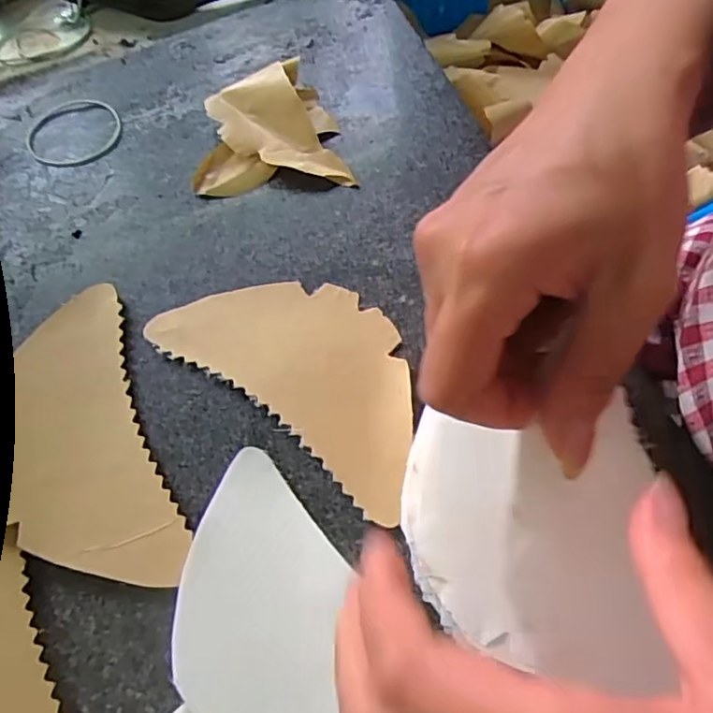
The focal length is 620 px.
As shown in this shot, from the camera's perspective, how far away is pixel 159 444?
0.927ft

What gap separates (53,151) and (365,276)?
0.674 feet

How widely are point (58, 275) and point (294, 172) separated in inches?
5.40

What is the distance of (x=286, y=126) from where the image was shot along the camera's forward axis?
0.351 m

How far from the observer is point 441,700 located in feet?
0.455

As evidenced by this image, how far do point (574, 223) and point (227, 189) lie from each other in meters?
0.221

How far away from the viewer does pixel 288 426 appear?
0.917 feet

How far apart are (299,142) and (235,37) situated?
110mm

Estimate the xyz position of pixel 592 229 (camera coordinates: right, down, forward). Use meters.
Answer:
(0.068, -0.036, 0.177)

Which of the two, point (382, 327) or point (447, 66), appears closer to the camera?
point (382, 327)

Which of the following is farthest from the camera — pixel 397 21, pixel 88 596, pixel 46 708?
pixel 397 21

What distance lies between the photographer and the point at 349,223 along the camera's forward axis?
0.329 meters

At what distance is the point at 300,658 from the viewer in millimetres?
238

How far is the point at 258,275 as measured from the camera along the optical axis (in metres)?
0.319

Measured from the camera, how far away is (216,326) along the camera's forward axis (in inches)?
11.94

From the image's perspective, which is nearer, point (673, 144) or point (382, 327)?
point (673, 144)

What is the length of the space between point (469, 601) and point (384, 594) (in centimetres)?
8.4

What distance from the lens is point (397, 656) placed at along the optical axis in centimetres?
14.7

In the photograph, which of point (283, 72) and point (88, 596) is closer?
point (88, 596)

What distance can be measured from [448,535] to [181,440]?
128 millimetres

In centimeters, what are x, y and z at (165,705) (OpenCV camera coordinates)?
(-7.4, 13.5, 23.9)

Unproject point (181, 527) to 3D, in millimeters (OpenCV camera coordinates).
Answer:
(-74, 72, 263)

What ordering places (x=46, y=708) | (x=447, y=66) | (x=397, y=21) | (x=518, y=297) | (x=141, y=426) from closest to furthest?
(x=518, y=297), (x=46, y=708), (x=141, y=426), (x=397, y=21), (x=447, y=66)
